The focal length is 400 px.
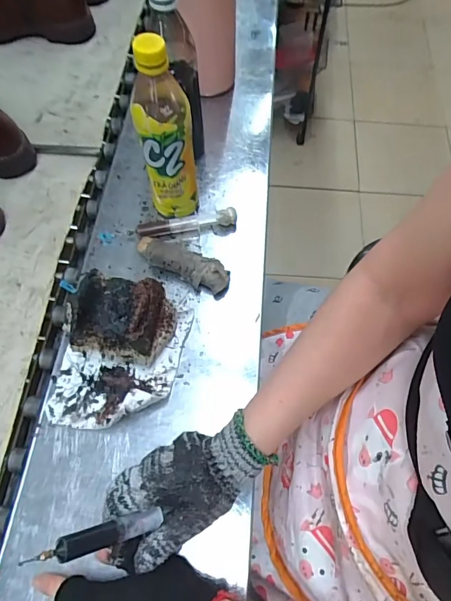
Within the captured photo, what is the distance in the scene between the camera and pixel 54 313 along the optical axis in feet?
1.714

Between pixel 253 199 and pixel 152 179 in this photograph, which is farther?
pixel 253 199

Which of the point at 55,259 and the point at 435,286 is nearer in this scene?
the point at 435,286

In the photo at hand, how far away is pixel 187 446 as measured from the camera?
36.3 cm

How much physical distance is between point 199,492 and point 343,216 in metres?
1.305

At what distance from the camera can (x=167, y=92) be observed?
1.404 feet

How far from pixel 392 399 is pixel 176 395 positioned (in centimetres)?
23.4

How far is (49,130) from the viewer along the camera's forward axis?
0.673 metres

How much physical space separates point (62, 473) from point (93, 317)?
16.0 cm

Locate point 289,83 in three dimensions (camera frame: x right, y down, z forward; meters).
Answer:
(0.236, -0.793, 1.477)

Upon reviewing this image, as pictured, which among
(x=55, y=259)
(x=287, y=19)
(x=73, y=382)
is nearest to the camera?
(x=73, y=382)

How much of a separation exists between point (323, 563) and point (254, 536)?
0.106 meters

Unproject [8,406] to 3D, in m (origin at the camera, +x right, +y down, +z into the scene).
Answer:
(-0.242, 0.120, 0.464)

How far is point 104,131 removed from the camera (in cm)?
68.0

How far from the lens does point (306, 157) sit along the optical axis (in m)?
1.527

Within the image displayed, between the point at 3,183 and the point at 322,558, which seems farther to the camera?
the point at 3,183

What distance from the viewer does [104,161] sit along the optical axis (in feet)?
2.171

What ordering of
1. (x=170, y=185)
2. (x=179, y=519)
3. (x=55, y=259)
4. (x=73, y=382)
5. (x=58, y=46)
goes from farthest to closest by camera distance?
(x=58, y=46)
(x=55, y=259)
(x=170, y=185)
(x=73, y=382)
(x=179, y=519)

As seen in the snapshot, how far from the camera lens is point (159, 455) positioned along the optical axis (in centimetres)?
35.7

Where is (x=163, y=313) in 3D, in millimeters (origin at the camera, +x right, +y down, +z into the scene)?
(-69, 15, 457)

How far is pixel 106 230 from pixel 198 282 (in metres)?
0.151

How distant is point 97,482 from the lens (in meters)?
0.402

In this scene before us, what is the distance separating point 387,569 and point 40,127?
0.744 meters
